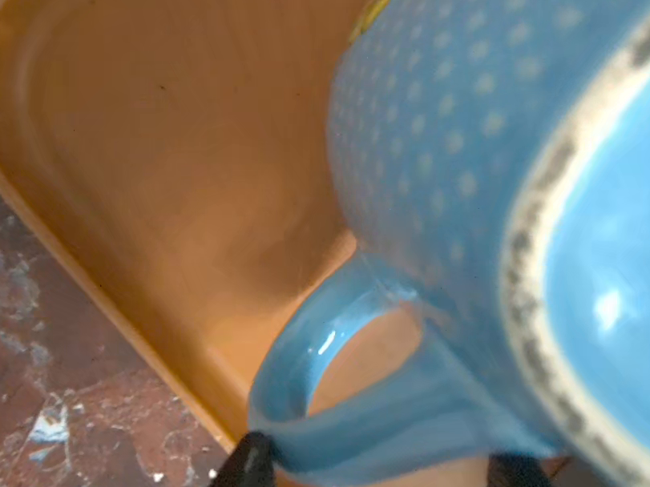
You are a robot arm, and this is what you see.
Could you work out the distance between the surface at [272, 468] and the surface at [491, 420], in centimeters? 5.3 centimeters
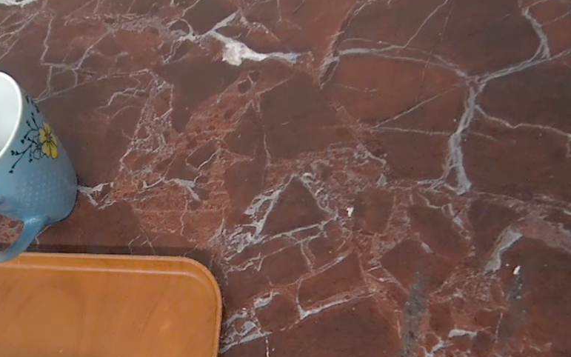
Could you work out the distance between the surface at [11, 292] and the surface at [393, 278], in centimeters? 28.9 centimeters
